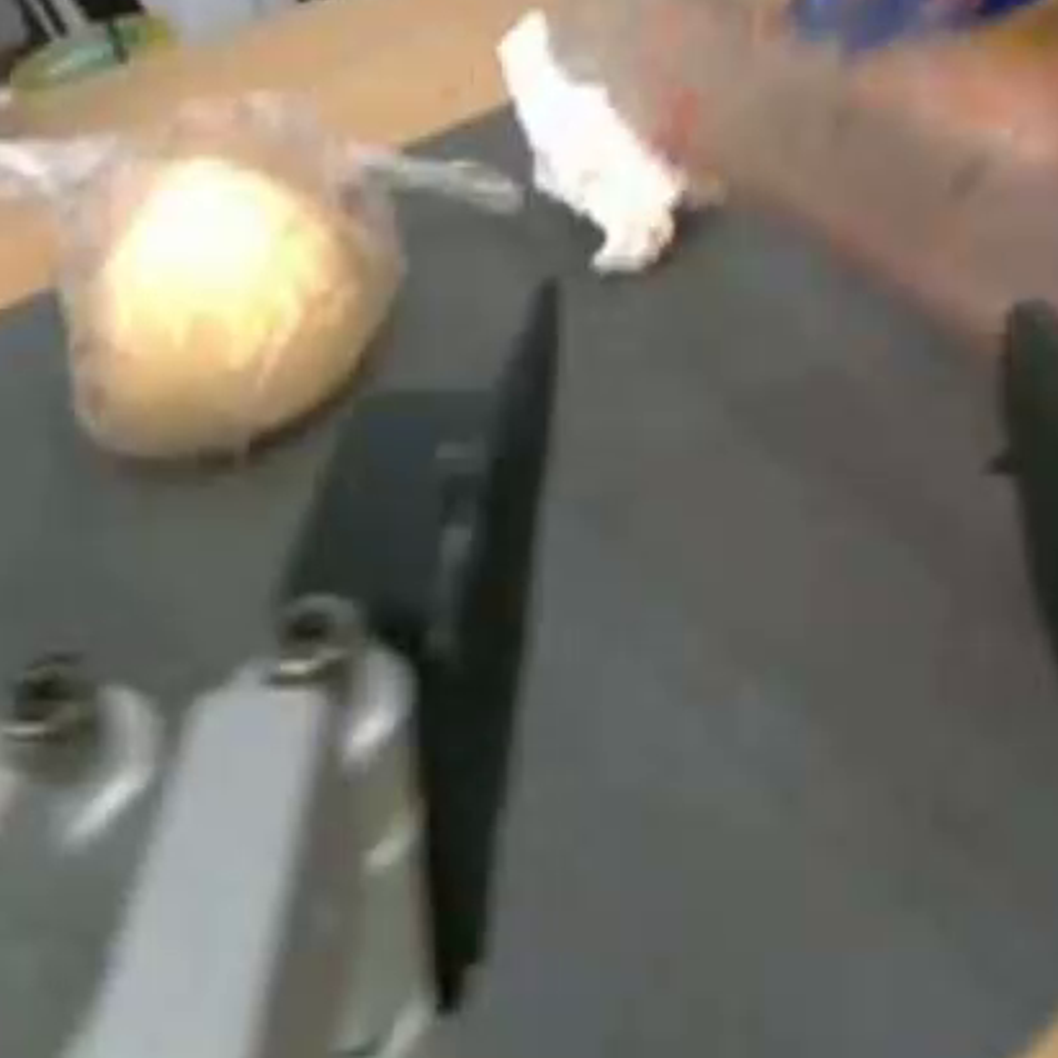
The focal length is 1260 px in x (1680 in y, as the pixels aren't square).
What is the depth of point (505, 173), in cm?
48.4
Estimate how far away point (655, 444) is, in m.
0.331
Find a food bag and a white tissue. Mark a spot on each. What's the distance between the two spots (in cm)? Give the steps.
Food bag: at (222, 232), depth ≈ 33.9 cm
White tissue: at (601, 168), depth ≈ 40.0 cm
Offset across the image ≈ 10.1 cm
Depth offset = 40.0 - 33.9 = 6.1 cm
Total distance = sqrt(offset across the image^2 + depth offset^2) = sqrt(10.1^2 + 6.1^2) = 11.8 cm
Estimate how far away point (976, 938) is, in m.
0.209
